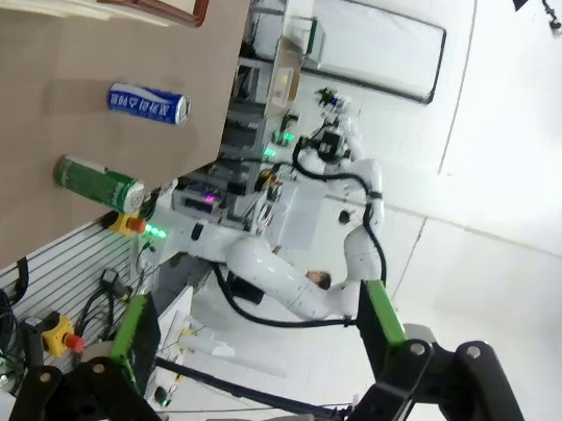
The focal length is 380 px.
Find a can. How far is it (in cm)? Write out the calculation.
Pixel: (155, 104)
Edges: (145, 117), (152, 89)
Size in the image = √((152 − 145)² + (117 − 89)²) = 29 px
Physical size ≈ 4.6 cm
Distance = focal length × physical size ÷ size in the image = 380 × 4.6 ÷ 29 = 60.3 cm
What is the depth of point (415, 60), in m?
3.914
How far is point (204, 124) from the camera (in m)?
1.068
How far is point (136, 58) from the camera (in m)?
0.636
